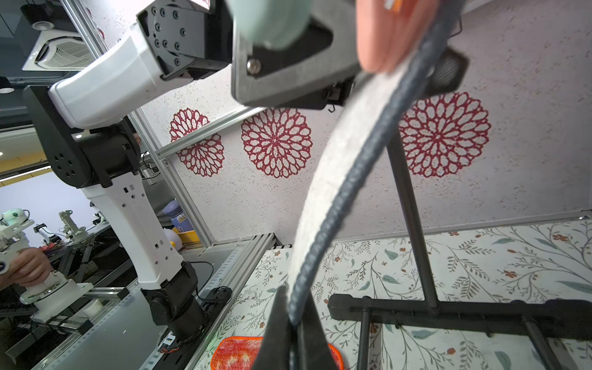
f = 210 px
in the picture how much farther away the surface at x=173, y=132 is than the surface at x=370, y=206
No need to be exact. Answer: 130 mm
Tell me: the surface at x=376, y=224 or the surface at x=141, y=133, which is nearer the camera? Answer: the surface at x=376, y=224
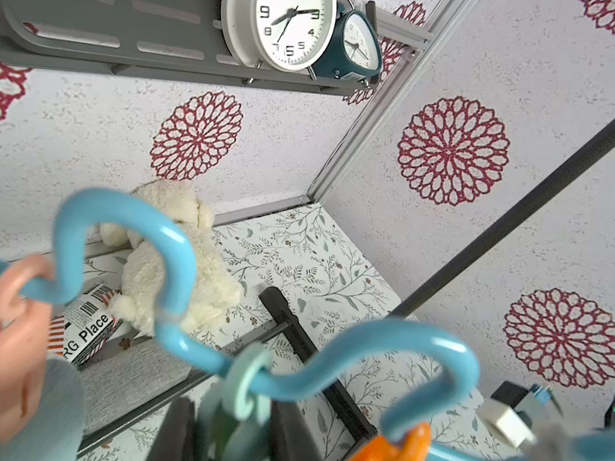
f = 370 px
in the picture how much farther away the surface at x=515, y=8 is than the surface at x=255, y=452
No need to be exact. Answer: 680 mm
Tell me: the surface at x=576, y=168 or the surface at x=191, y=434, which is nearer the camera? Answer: the surface at x=191, y=434
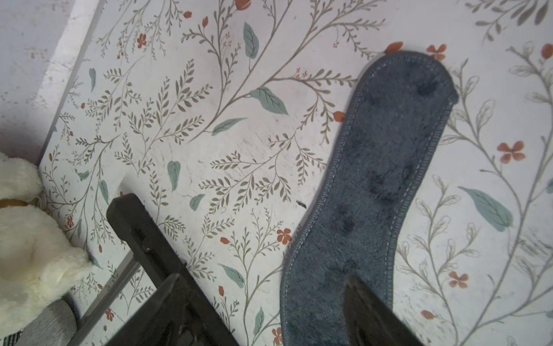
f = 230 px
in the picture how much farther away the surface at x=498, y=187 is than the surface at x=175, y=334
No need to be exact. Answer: 68 mm
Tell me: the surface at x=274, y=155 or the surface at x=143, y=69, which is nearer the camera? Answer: the surface at x=274, y=155
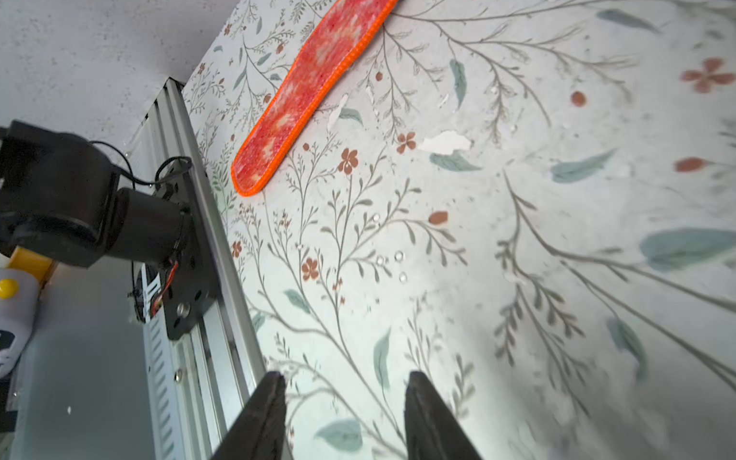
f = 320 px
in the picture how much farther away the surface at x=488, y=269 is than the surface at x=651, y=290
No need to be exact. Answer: 33 mm
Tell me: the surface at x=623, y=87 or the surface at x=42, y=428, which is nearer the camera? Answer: the surface at x=623, y=87
